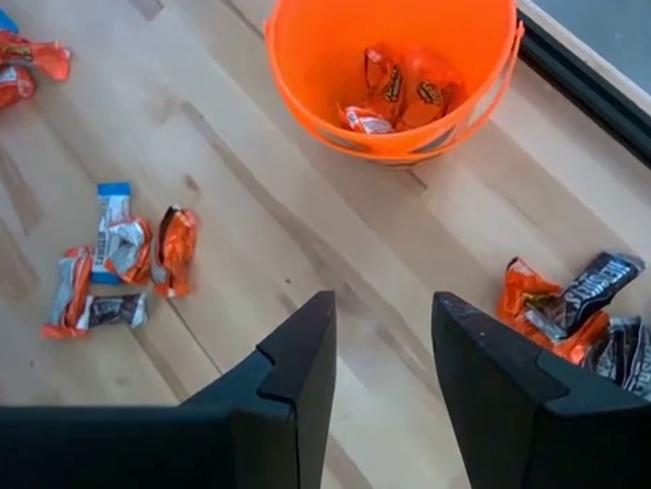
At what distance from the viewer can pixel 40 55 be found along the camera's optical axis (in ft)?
1.469

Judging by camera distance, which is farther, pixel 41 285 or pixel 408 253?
pixel 41 285

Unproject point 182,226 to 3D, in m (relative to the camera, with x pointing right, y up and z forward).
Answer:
(-0.122, 0.016, 0.386)

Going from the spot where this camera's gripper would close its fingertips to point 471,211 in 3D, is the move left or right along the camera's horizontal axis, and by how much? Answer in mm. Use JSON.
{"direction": "right", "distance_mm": 98}

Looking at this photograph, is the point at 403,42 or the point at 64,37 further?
the point at 64,37

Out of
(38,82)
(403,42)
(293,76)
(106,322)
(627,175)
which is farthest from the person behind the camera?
(38,82)

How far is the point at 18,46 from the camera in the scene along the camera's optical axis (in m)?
0.450

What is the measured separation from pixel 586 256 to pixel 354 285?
17.7 cm

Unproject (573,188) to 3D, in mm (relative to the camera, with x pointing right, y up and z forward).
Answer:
(189, 43, 324)

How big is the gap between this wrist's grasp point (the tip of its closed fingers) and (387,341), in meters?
0.244

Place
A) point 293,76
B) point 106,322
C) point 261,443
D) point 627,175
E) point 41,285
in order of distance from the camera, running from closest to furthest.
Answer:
point 261,443 < point 293,76 < point 627,175 < point 106,322 < point 41,285

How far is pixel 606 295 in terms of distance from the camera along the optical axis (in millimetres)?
286

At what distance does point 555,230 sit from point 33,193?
48.2 cm

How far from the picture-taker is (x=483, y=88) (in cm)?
23.4

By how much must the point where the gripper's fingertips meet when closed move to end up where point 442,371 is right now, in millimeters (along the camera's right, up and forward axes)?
(8, -9, -15)

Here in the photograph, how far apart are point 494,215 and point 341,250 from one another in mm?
125

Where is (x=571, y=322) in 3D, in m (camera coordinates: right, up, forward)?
(0.164, -0.052, 0.283)

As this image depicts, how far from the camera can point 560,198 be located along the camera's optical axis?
0.325 m

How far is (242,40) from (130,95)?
4.83 inches

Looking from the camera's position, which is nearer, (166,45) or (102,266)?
(102,266)

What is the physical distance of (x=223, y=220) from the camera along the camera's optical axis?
0.394m

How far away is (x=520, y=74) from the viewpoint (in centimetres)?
34.6

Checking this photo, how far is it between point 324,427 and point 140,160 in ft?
1.304

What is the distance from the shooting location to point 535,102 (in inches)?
13.37

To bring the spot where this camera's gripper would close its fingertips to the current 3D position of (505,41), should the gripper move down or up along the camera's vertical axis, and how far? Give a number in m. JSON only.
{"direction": "up", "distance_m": 0.130}

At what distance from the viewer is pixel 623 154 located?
31.8 cm

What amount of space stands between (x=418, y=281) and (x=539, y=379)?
0.286 metres
